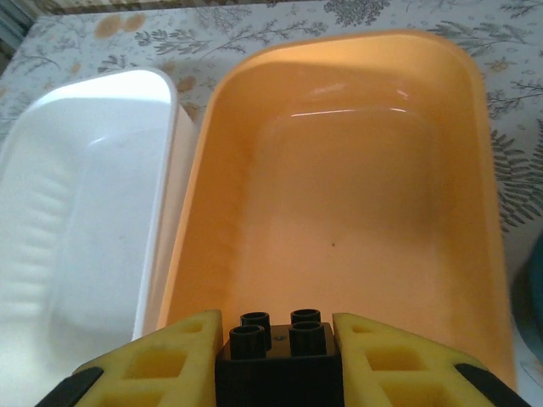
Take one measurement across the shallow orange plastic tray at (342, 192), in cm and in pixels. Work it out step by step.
True size ~ 16.3 cm
Edge pixels: (195, 161), (497, 214)
Size in the image = sqrt((497 - 195)**2 + (214 - 161)**2) = 307 px
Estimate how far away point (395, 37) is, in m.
0.201
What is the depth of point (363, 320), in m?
0.082
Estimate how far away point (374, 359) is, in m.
0.070
